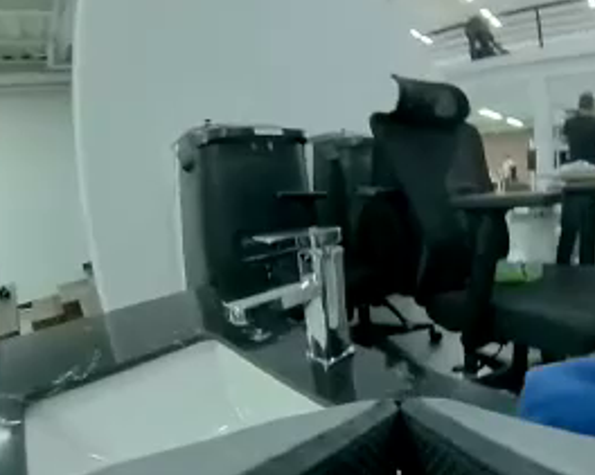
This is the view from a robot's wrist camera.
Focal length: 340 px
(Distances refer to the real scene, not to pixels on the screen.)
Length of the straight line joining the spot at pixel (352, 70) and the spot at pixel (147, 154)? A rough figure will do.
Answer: Approximately 2.26 metres.
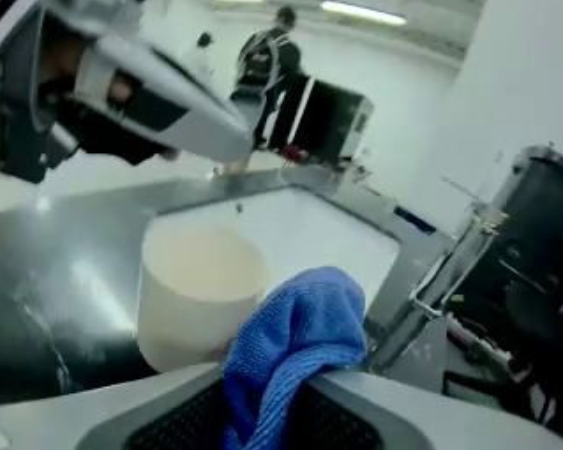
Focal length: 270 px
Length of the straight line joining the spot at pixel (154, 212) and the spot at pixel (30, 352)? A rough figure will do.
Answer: Approximately 0.25 metres.
